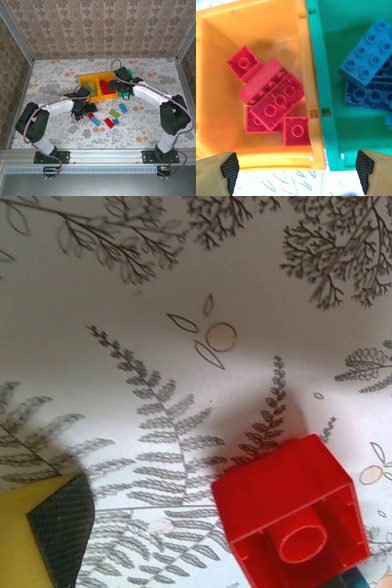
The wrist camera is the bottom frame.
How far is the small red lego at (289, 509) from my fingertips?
1.0 centimeters
